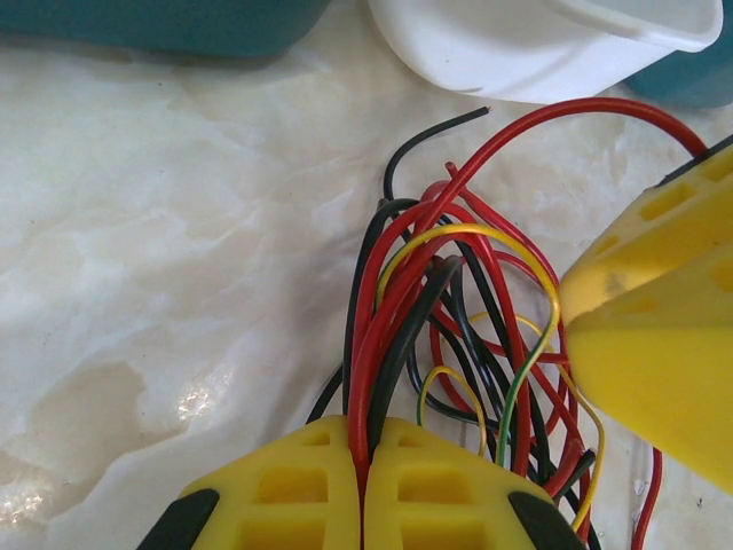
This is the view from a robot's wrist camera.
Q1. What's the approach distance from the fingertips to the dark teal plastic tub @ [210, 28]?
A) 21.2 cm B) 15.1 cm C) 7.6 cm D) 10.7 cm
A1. C

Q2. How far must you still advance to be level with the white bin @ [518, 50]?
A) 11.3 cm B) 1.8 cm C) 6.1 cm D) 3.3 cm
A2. A

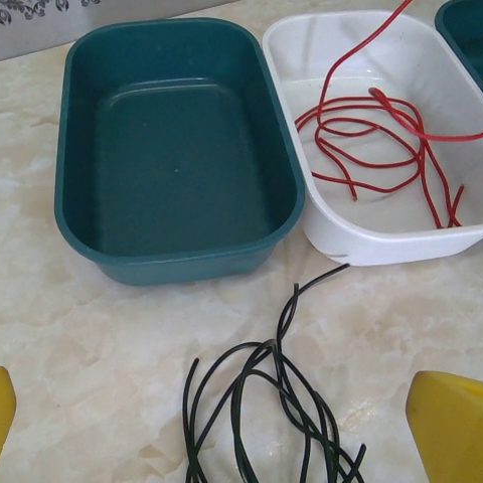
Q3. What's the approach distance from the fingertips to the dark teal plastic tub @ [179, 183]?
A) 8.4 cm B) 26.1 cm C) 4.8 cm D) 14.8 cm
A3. B

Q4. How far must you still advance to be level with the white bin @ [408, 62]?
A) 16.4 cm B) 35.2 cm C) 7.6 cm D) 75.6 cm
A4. B

